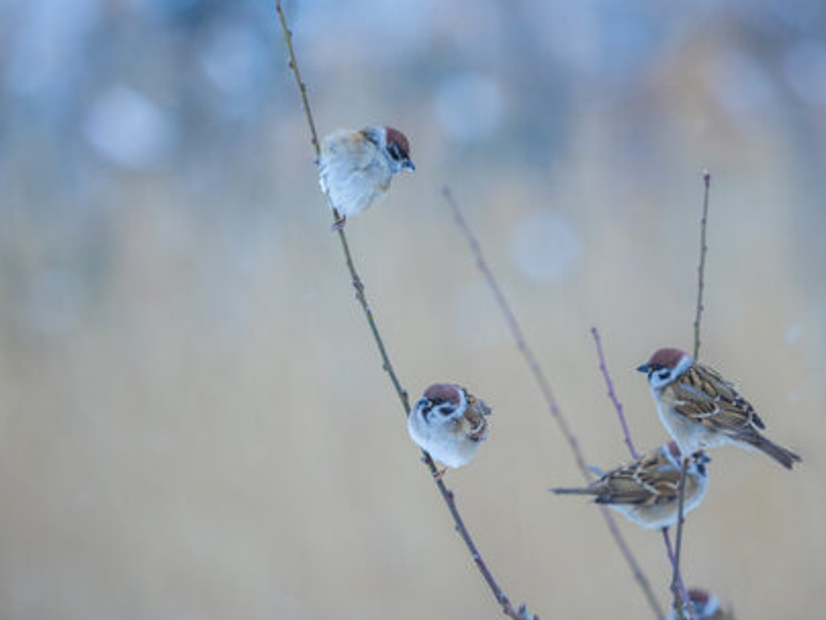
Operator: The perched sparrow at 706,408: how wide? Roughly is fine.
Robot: Best guess: 6 centimetres.
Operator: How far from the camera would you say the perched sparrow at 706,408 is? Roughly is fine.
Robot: Depth: 85 centimetres.
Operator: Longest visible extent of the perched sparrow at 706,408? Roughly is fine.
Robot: Around 13 centimetres long.
